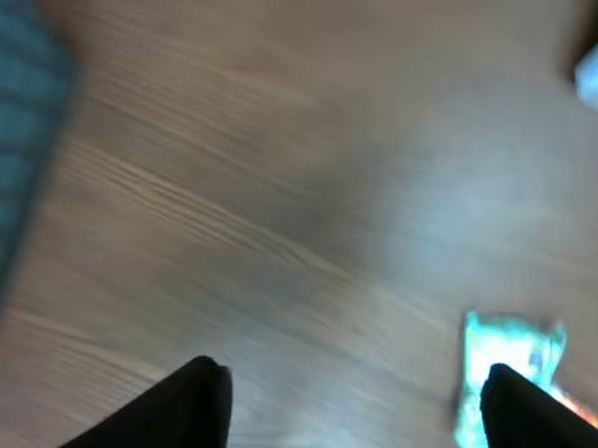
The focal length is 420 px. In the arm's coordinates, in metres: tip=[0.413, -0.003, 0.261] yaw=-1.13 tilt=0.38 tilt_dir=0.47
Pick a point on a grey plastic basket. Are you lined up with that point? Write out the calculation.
Grey plastic basket: at (5, 65)
Where the gripper would land: (355, 247)
Offset right in the picture ≈ -0.238 m
Offset up in the picture ≈ 0.132 m
Picture right, in the arm's axes = (cos(yaw), sin(yaw)) = (cos(-1.13), sin(-1.13)) = (0.427, -0.904)
Picture up, in the arm's axes = (-sin(yaw), cos(yaw)) = (0.904, 0.427)
Move = offset right · picture right + offset up · picture up = -0.238 · (0.427, -0.904) + 0.132 · (0.904, 0.427) = (0.018, 0.272) m
Target = tip + move = (0.413, -0.003) + (0.018, 0.272) = (0.431, 0.269) m
Distance to move = √(0.018² + 0.272²) = 0.273 m
Lined up (within 0.02 m)? 0.273 ≥ 0.02, so no
